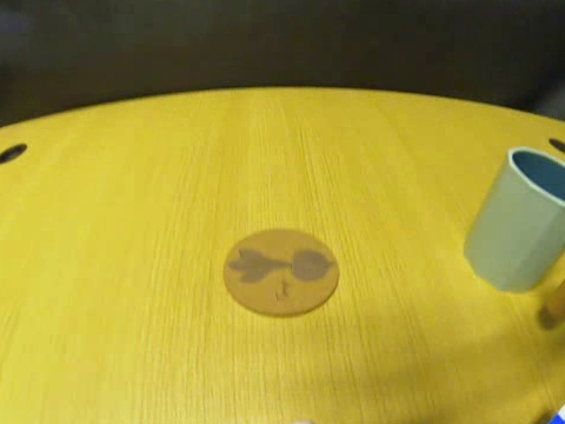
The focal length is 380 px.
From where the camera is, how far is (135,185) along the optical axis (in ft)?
1.159

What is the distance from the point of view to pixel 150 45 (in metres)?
0.508

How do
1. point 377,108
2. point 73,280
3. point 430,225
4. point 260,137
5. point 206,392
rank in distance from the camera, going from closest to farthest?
point 206,392
point 73,280
point 430,225
point 260,137
point 377,108

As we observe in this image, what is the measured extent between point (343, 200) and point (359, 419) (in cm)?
21.1

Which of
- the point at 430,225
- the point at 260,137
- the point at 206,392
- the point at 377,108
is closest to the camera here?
the point at 206,392

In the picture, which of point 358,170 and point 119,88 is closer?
point 358,170

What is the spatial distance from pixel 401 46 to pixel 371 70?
2.86 inches

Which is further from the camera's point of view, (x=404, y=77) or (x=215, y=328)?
(x=404, y=77)

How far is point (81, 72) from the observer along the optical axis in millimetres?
514

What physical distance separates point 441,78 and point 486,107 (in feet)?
0.369

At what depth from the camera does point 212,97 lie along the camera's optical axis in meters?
0.554

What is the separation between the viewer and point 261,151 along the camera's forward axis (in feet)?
1.313

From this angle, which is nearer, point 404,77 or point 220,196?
point 220,196

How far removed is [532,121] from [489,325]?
592 mm

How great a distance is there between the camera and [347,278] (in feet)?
0.835

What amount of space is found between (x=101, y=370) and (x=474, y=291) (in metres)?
0.271

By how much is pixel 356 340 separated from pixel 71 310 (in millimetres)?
199

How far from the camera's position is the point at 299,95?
563mm

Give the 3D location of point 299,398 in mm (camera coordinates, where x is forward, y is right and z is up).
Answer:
(185, 10, -117)

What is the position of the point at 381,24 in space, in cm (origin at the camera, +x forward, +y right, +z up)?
(51.8, 15.1, 35.0)

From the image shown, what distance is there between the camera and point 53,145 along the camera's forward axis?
45.5 cm

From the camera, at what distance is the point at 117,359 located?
200mm

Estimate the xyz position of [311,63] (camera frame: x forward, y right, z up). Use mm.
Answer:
(574, 45, 281)
